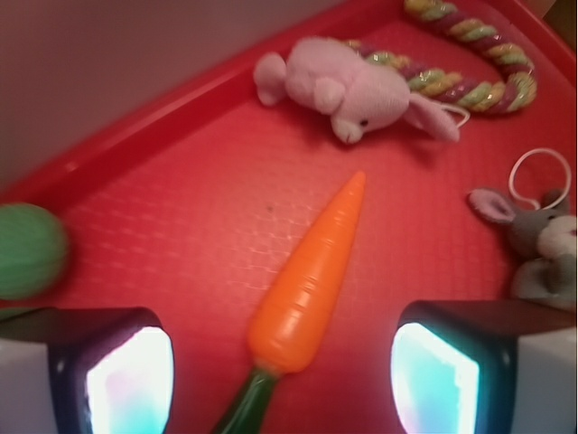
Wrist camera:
Prompt: Camera distance of the point at (x=280, y=44)? (Unit: mm) Use a full sentence.
Response: The distance from the camera to the point at (x=280, y=44) is 169mm.

Prompt: Find the depth of the point at (x=178, y=254). (Unit: mm) Use a full sentence.
Response: The distance from the camera to the point at (x=178, y=254) is 142mm.

Prompt: I'd like to know the distance between the point at (x=280, y=44) and the point at (x=168, y=94). (Unit: mm) Use a full sentence.
Response: The segment joining the point at (x=280, y=44) and the point at (x=168, y=94) has a length of 71mm.

Prompt: What's the range from the camera to the point at (x=174, y=138)? (Unit: mm) Use a full sentence.
Response: The depth of the point at (x=174, y=138) is 158mm.

